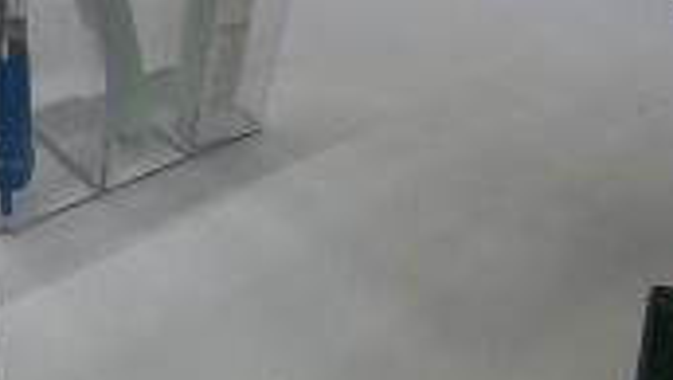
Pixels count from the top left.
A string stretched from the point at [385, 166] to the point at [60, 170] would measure 137 mm.
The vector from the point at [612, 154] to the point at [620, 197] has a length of 33 mm.
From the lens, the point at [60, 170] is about 278 mm away.
